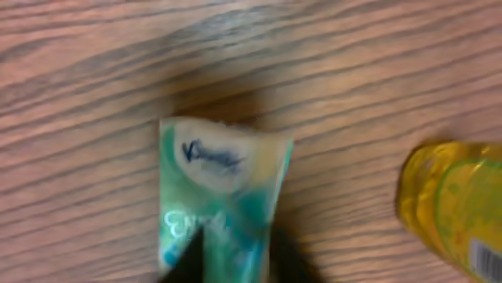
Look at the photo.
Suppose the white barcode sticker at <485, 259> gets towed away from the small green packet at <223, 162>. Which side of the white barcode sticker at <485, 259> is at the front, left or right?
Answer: right
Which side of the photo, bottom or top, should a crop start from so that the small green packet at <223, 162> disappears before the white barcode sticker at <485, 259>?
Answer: top
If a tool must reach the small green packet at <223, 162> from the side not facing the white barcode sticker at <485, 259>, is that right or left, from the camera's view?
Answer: left
